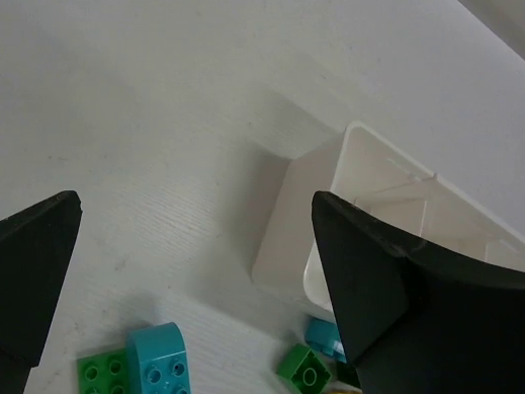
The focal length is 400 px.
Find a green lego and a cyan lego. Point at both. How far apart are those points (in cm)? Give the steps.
Green lego: at (103, 373), depth ≈ 26.7 cm
Cyan lego: at (157, 356), depth ≈ 24.6 cm
Difference across the image ≈ 4.6 cm
Depth difference = 26.7 - 24.6 = 2.1 cm
Straight-line distance = √(difference across the image² + depth difference²) = √(4.6² + 2.1²) = 5.1 cm
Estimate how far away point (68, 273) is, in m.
0.28
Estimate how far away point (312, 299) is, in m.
0.25
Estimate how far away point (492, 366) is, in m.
0.06
